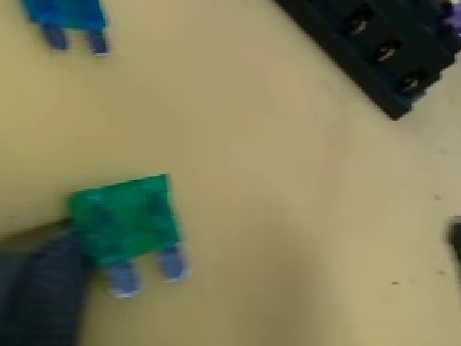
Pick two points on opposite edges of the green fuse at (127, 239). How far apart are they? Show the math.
True size ≈ 1.8 cm
Endpoints: (115, 184), (139, 292)
Apparent size = √((139 - 115)² + (292 - 184)²) = 111 px
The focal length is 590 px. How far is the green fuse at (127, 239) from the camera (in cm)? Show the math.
Distance from the camera = focal length · true size / apparent size = 590 · 1.8 / 111 = 9.6 cm
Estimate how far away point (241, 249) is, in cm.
11.8
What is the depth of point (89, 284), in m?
0.09
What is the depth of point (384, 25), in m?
0.20
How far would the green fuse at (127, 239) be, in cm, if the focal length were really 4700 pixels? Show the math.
Distance from the camera = focal length · true size / apparent size = 4700 · 1.8 / 111 = 76.2 cm
